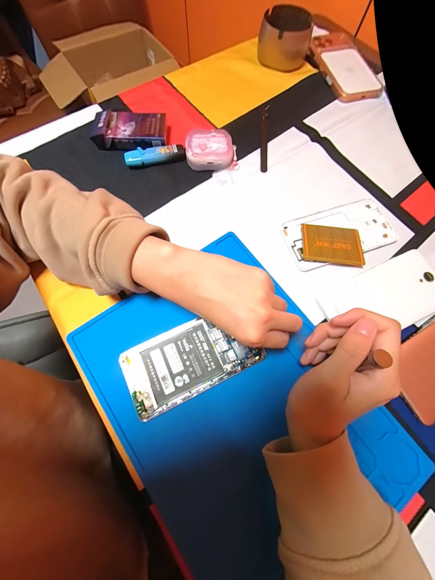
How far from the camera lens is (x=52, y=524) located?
0.638 feet

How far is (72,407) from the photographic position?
0.895ft

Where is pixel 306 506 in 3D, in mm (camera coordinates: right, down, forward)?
(67, 163, 167)

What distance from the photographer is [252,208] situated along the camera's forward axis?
0.988 feet

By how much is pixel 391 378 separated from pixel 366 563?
0.122 m

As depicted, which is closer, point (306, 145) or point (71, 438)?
point (71, 438)

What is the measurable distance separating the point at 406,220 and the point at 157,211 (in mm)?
342

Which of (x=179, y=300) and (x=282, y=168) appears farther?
(x=282, y=168)

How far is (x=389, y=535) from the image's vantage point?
0.508 feet

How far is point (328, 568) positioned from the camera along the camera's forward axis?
0.480 feet

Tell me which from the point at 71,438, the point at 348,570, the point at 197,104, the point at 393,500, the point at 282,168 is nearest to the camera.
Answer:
the point at 348,570

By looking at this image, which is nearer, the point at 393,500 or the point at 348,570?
the point at 348,570

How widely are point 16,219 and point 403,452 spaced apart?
43.5 cm

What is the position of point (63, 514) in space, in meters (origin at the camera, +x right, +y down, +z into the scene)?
(-0.142, 0.207, 0.204)

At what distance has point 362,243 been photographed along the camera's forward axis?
0.283 meters

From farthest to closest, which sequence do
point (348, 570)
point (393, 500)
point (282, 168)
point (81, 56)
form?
point (81, 56) → point (282, 168) → point (393, 500) → point (348, 570)

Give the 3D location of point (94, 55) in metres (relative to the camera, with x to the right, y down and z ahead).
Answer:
(-0.404, -0.769, 0.728)

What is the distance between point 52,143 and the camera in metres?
0.339

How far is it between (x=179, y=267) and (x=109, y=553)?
31.9 cm

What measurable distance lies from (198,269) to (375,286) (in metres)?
0.220

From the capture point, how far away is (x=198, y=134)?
307 mm

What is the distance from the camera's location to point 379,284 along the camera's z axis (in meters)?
0.265

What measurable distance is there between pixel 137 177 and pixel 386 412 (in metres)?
0.424
